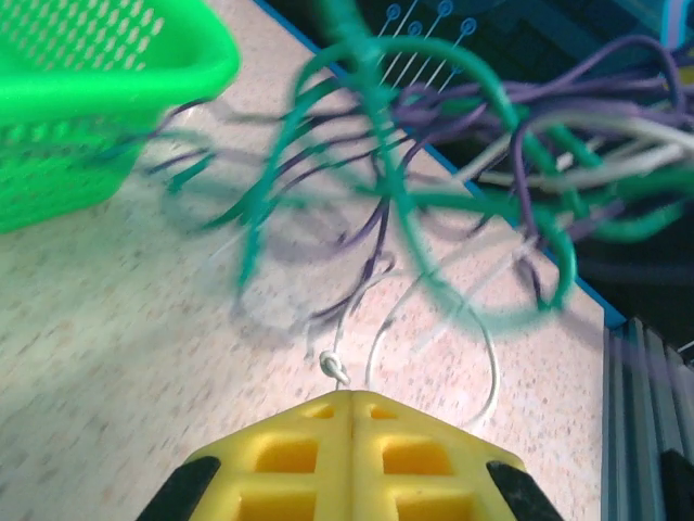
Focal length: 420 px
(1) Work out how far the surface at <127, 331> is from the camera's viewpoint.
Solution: The depth is 18.1 centimeters.
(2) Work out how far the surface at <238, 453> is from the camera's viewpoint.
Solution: The depth is 6.5 centimeters.
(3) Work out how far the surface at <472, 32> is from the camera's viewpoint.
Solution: The depth is 49.5 centimeters.
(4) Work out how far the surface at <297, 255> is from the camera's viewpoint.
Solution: The depth is 27.1 centimeters.
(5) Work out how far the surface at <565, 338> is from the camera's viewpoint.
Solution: The depth is 38.2 centimeters.
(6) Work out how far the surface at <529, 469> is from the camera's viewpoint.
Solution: The depth is 25.0 centimeters.
